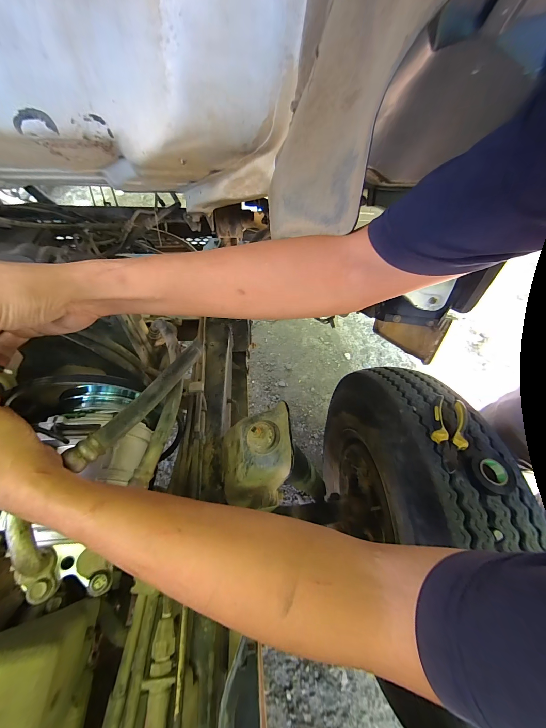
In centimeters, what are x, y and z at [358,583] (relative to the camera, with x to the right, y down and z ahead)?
(5.8, 14.8, 18.0)

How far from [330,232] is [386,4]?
0.15 metres

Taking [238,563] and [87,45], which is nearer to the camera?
[238,563]

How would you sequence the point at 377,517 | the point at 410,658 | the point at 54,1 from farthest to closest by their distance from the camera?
the point at 377,517, the point at 54,1, the point at 410,658

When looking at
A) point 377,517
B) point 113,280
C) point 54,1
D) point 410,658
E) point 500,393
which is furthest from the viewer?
point 500,393

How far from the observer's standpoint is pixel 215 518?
21.0 cm

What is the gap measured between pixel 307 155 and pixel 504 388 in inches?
63.79

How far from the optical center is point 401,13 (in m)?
0.17

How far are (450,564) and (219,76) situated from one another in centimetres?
55.6

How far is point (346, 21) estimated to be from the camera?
220mm

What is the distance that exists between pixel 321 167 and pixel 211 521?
1.143 ft

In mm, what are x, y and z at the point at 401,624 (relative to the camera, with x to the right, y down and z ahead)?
(77, 157, 160)

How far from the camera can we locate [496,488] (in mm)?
398

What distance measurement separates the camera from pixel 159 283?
0.25 meters

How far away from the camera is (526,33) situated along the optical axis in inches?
12.61

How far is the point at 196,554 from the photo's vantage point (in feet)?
0.61

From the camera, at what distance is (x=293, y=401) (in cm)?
133.7

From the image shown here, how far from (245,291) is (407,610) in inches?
10.74

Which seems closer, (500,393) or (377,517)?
(377,517)

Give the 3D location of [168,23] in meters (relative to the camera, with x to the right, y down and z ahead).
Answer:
(-0.122, -0.398, 0.311)

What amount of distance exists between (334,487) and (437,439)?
0.63 meters

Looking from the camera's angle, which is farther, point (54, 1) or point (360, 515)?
point (360, 515)

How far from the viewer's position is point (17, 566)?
8.54 inches
